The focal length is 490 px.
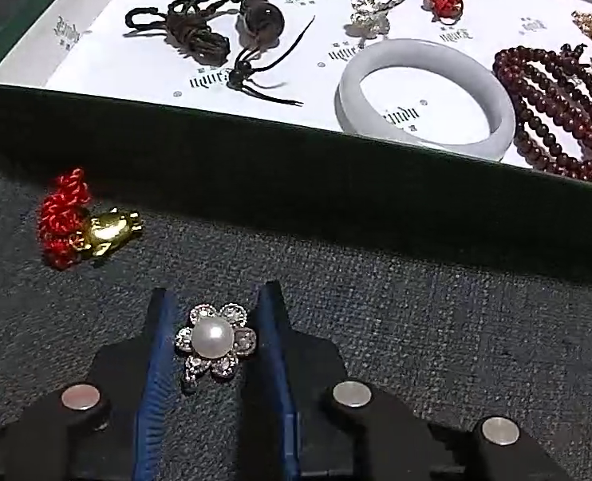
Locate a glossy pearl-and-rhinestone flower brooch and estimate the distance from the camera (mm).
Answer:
[215,343], 120 mm

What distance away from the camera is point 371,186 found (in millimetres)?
133

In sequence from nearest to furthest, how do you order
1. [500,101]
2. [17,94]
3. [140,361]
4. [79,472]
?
1. [79,472]
2. [140,361]
3. [17,94]
4. [500,101]

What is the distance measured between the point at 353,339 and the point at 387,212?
1.49 inches

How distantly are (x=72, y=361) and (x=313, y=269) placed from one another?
0.237 ft

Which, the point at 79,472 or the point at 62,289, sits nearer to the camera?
the point at 79,472

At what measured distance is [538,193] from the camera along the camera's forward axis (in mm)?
123

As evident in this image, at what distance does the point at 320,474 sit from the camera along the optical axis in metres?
0.068

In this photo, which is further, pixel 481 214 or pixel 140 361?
pixel 481 214

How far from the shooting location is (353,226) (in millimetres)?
149

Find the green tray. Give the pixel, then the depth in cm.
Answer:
(370, 190), 13.4 cm

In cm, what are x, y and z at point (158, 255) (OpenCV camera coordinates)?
(-4.0, 0.5, 13.9)

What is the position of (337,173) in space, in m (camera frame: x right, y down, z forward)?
(0.011, -0.018, 0.131)

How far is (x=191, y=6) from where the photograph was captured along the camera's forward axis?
19.4 centimetres

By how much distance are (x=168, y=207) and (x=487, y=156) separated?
0.110 metres

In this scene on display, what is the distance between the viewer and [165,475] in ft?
0.349

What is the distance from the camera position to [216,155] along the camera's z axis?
0.436ft

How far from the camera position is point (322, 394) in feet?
0.277

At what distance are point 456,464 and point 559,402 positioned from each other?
0.236 feet
